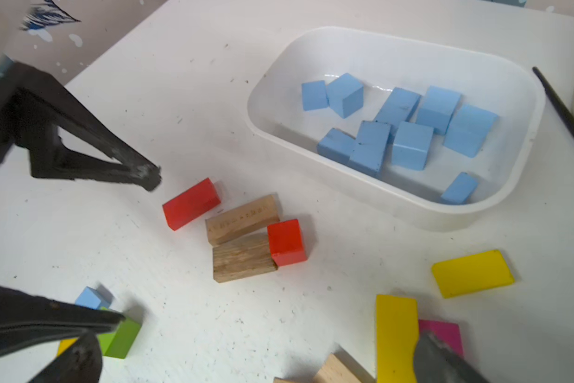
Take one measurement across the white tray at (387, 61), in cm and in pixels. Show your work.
True size ≈ 25.0 cm
Edges: (273, 62), (522, 168)
Apparent size = √((522 - 273)² + (168 - 62)²) = 271 px
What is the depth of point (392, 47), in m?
0.333
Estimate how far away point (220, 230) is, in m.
0.317
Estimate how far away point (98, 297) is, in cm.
31.3
